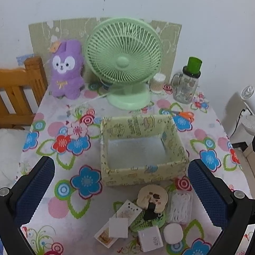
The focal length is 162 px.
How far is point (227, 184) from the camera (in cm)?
37.3
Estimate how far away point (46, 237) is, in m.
0.264
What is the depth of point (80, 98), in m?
0.623
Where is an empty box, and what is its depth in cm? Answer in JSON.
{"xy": [142, 151], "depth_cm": 45.5}
